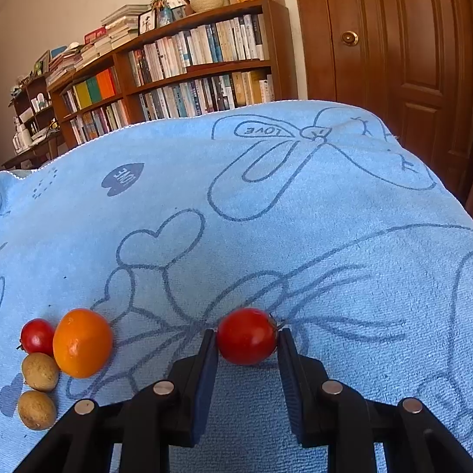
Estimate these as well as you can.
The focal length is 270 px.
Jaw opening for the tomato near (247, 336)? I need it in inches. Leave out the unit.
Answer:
1.0
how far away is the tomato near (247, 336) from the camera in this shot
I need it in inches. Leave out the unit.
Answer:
4.2
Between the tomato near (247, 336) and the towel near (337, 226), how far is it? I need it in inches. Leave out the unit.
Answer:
4.8
